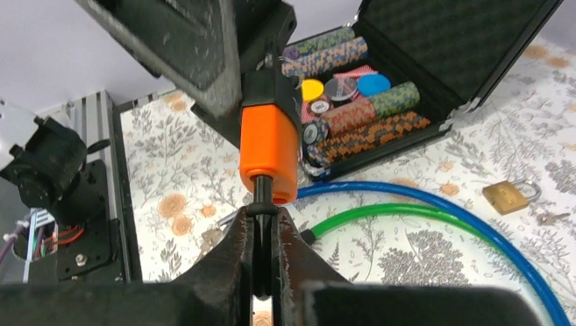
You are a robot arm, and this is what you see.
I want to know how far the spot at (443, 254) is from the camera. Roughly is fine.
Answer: 417 millimetres
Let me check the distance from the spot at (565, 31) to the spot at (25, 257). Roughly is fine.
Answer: 866 millimetres
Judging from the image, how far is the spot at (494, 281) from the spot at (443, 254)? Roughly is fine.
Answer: 52 millimetres
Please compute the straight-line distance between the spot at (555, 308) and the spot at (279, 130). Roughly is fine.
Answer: 347 millimetres
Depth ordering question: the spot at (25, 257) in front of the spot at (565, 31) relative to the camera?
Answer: Yes
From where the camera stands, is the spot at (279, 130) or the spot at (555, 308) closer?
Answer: The spot at (279, 130)
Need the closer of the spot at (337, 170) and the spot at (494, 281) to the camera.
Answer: The spot at (494, 281)
